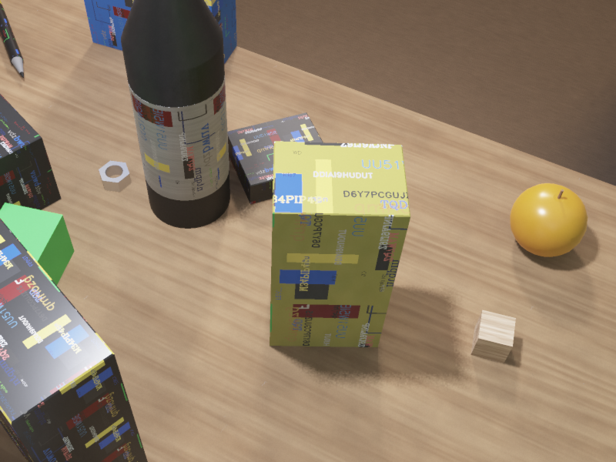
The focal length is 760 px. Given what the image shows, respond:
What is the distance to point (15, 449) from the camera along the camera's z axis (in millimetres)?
563

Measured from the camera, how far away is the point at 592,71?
2315 mm

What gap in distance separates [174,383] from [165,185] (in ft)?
0.553

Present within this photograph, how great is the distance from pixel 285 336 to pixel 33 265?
0.256m

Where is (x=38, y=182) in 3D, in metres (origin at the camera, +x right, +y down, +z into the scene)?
(-0.240, -0.043, 0.676)

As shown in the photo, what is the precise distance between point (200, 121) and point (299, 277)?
0.152 m

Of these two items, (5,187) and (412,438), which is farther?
(5,187)

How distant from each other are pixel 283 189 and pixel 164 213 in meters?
0.218

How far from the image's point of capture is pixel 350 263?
0.535m

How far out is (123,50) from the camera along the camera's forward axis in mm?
562

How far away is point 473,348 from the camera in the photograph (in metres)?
0.626

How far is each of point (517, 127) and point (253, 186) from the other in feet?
5.262

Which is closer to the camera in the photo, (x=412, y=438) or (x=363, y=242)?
(x=363, y=242)

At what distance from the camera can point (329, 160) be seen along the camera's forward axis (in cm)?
52.0

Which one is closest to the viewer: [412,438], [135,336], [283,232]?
[283,232]

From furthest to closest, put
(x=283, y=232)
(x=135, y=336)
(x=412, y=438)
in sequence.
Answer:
(x=135, y=336), (x=412, y=438), (x=283, y=232)

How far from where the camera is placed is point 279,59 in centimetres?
227.4

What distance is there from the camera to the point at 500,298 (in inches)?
26.26

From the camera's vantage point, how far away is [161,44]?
21.28 inches

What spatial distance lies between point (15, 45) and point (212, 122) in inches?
13.35

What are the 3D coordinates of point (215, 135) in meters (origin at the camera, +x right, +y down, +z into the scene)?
(-0.076, -0.078, 0.623)

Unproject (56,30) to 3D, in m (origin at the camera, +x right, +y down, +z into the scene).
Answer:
(-0.284, -0.226, 0.859)
